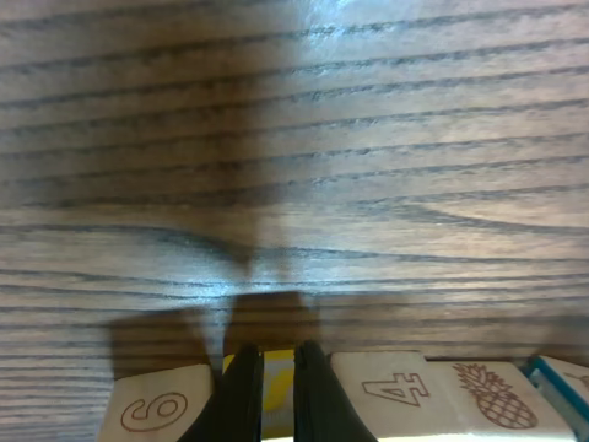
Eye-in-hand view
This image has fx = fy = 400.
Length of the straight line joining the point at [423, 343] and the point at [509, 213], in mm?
Approximately 46 mm
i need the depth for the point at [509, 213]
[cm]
Approximately 11.1 cm
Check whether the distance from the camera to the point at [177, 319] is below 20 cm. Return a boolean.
True
